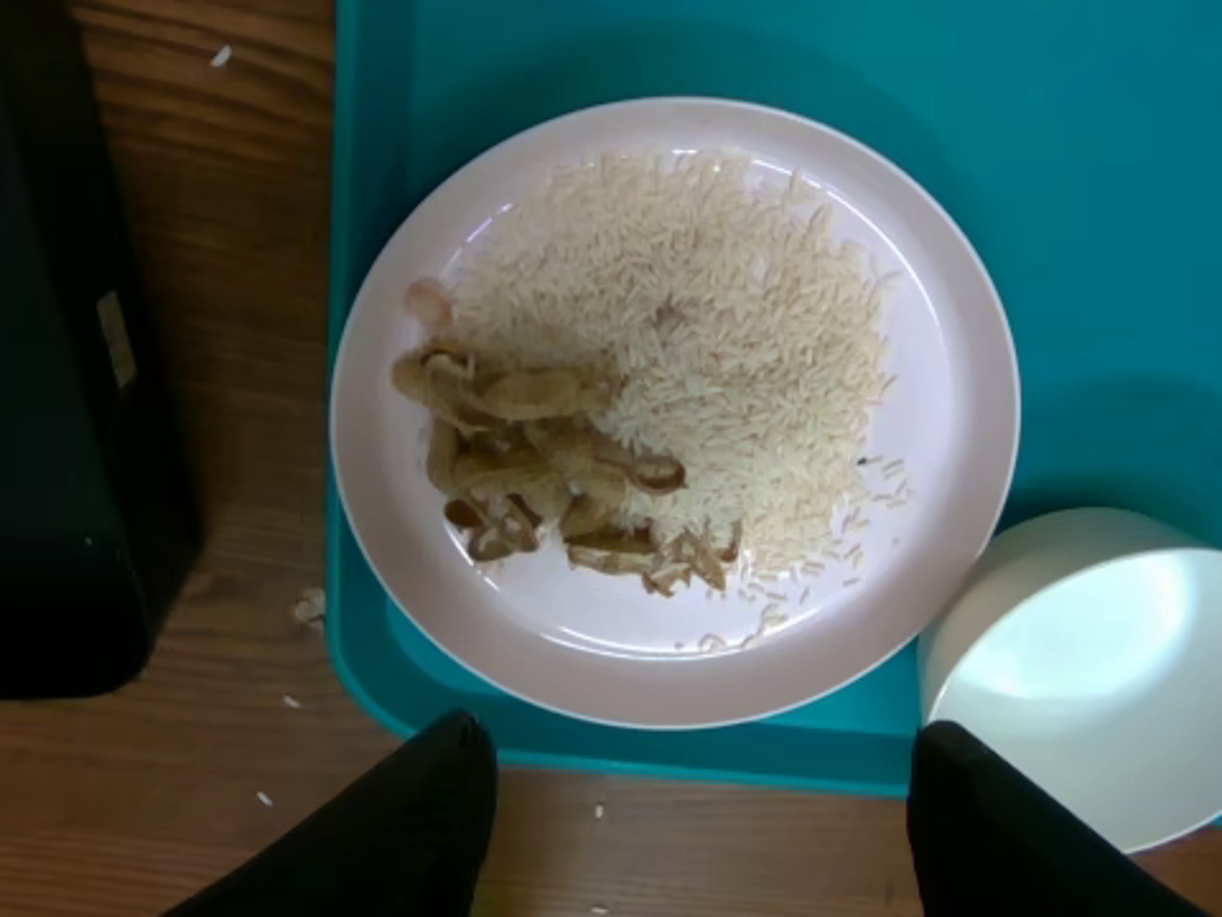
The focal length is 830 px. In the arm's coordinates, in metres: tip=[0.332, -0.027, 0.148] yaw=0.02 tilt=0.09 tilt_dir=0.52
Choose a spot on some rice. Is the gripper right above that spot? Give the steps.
Rice: at (660, 268)
Spot straight below the gripper: (660, 387)
Offset right in the image ≈ 0.001 m
Offset up in the image ≈ 0.029 m
Image right, in the arm's axes = (cos(yaw), sin(yaw)) = (cos(0.02), sin(0.02)) = (1.000, 0.020)
Image up, in the arm's axes = (-sin(yaw), cos(yaw)) = (-0.020, 1.000)
Move = offset right · image right + offset up · image up = 0.001 · (1.000, 0.020) + 0.029 · (-0.020, 1.000) = (0.000, 0.029) m
Goal = tip + move = (0.332, -0.027) + (0.000, 0.029) = (0.332, 0.002) m
Length of the move = √(0.000² + 0.029²) = 0.029 m
Lined up (within 0.02 m)? 0.029 ≥ 0.02, so no
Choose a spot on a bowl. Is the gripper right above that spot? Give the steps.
Bowl: at (1123, 650)
Spot straight below the gripper: (660, 387)
Offset right in the image ≈ 0.161 m
Offset up in the image ≈ -0.104 m
Image right, in the arm's axes = (cos(yaw), sin(yaw)) = (cos(0.02), sin(0.02)) = (1.000, 0.020)
Image up, in the arm's axes = (-sin(yaw), cos(yaw)) = (-0.020, 1.000)
Move = offset right · image right + offset up · image up = 0.161 · (1.000, 0.020) + (-0.104) · (-0.020, 1.000) = (0.163, -0.101) m
Goal = tip + move = (0.332, -0.027) + (0.163, -0.101) = (0.495, -0.128) m
Length of the move = √(0.163² + (-0.101)²) = 0.192 m
Lined up (within 0.02 m)? 0.192 ≥ 0.02, so no
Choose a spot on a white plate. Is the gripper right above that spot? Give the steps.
White plate: at (586, 645)
Spot straight below the gripper: (660, 387)
Offset right in the image ≈ -0.024 m
Offset up in the image ≈ -0.091 m
Image right, in the arm's axes = (cos(yaw), sin(yaw)) = (cos(0.02), sin(0.02)) = (1.000, 0.020)
Image up, in the arm's axes = (-sin(yaw), cos(yaw)) = (-0.020, 1.000)
Move = offset right · image right + offset up · image up = -0.024 · (1.000, 0.020) + (-0.091) · (-0.020, 1.000) = (-0.022, -0.091) m
Goal = tip + move = (0.332, -0.027) + (-0.022, -0.091) = (0.310, -0.118) m
Length of the move = √((-0.022)² + (-0.091)²) = 0.094 m
Lined up (within 0.02 m)? 0.094 ≥ 0.02, so no
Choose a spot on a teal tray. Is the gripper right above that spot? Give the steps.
Teal tray: at (1220, 174)
Spot straight below the gripper: (660, 387)
Offset right in the image ≈ 0.154 m
Offset up in the image ≈ 0.053 m
Image right, in the arm's axes = (cos(yaw), sin(yaw)) = (cos(0.02), sin(0.02)) = (1.000, 0.020)
Image up, in the arm's axes = (-sin(yaw), cos(yaw)) = (-0.020, 1.000)
Move = offset right · image right + offset up · image up = 0.154 · (1.000, 0.020) + 0.053 · (-0.020, 1.000) = (0.153, 0.056) m
Goal = tip + move = (0.332, -0.027) + (0.153, 0.056) = (0.485, 0.029) m
Length of the move = √(0.153² + 0.056²) = 0.163 m
Lined up (within 0.02 m)? 0.163 ≥ 0.02, so no
